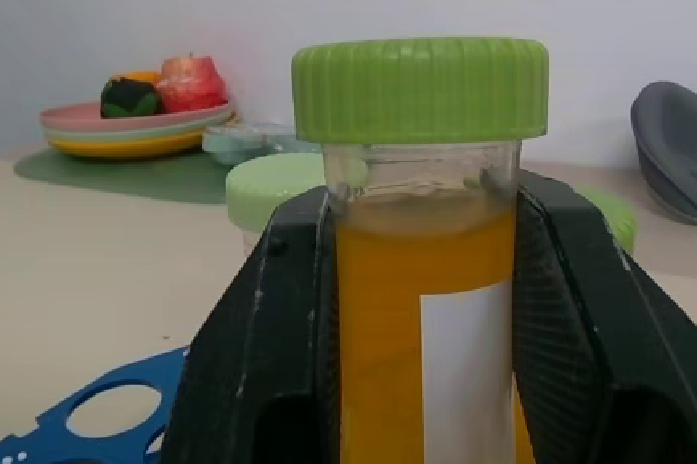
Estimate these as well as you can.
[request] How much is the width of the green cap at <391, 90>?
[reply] 12 millimetres
